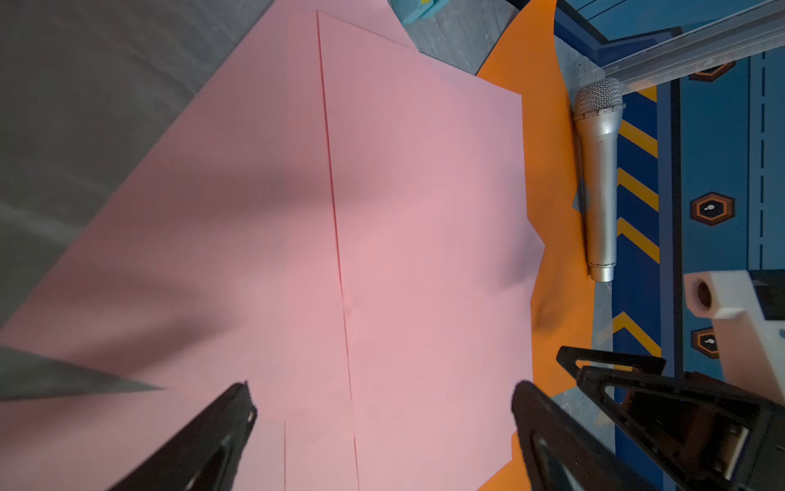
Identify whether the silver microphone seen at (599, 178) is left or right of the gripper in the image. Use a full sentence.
To center on the silver microphone seen at (599, 178), the arm must translate right.
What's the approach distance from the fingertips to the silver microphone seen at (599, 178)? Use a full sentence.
The along-axis distance from the fingertips to the silver microphone seen at (599, 178) works out to 10.3 in.
